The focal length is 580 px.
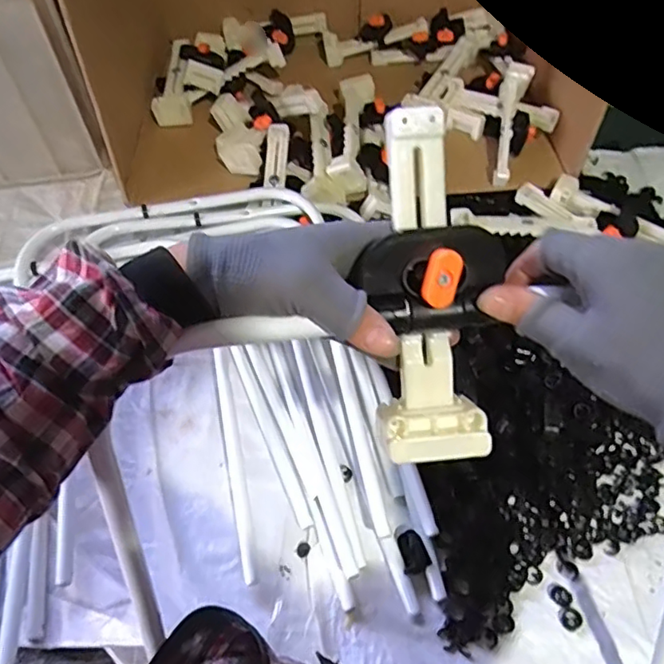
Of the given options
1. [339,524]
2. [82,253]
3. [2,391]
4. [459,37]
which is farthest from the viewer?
[459,37]

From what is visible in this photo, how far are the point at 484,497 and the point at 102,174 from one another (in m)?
0.783

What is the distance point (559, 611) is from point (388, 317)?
1.468 ft

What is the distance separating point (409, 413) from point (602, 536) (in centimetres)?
42.0

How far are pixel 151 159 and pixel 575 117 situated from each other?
28.56 inches

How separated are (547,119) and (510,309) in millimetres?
747

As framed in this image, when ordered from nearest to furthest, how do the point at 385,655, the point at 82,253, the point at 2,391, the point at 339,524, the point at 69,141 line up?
the point at 2,391 → the point at 82,253 → the point at 385,655 → the point at 339,524 → the point at 69,141

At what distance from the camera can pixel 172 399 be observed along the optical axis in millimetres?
727

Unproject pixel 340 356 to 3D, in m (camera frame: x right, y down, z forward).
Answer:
(0.010, 0.030, 0.719)

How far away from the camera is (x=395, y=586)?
0.612m

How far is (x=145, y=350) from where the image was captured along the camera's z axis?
11.09 inches

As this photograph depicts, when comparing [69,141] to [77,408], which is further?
[69,141]

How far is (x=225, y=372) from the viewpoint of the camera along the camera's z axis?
690 mm

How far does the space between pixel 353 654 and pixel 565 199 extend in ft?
2.224

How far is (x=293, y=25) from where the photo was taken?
1152mm

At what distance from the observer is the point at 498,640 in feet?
1.893

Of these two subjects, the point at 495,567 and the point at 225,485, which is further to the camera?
the point at 225,485

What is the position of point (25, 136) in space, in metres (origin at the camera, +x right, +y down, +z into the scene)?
(-0.488, -0.312, 0.924)

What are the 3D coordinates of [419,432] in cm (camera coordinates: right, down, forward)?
(5.1, 5.9, 33.9)

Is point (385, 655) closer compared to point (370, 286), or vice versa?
point (370, 286)

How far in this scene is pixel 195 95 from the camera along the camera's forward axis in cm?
106.5

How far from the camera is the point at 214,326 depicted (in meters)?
0.315

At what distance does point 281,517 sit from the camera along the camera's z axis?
63.7 centimetres
